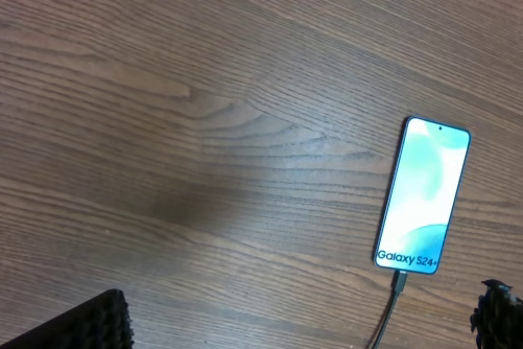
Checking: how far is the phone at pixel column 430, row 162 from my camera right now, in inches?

13.5 inches

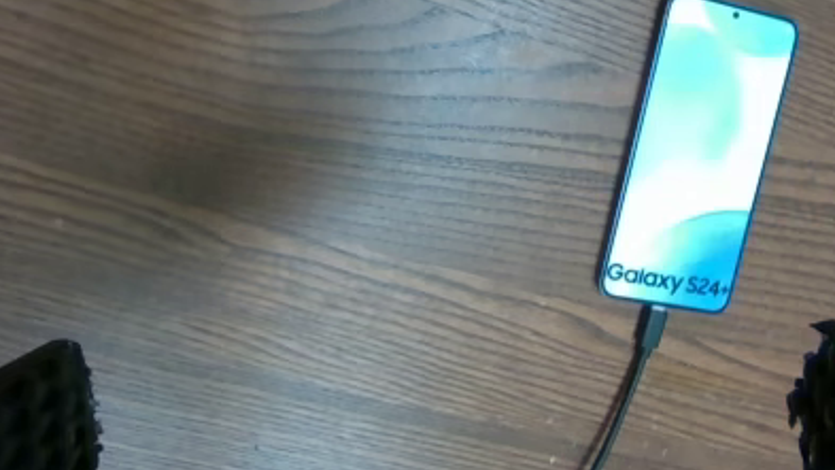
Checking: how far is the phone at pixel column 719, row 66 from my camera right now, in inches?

13.4 inches

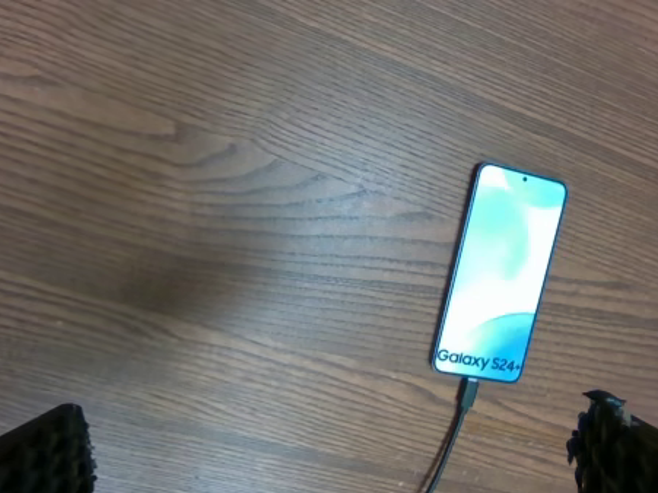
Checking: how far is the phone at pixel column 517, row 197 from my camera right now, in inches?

13.4 inches

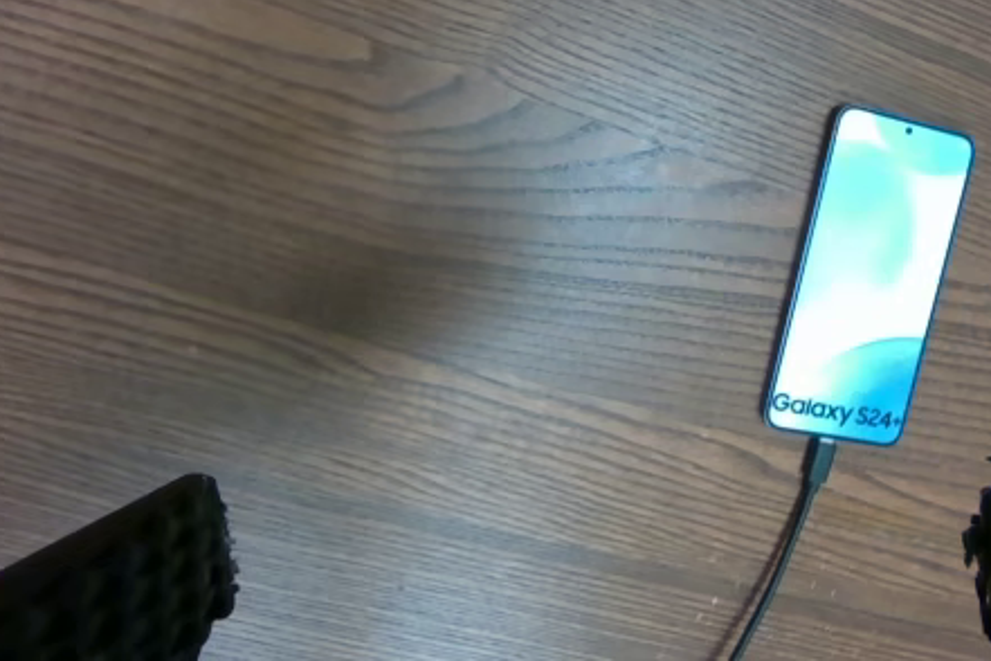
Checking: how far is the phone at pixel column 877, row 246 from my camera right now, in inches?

13.5 inches

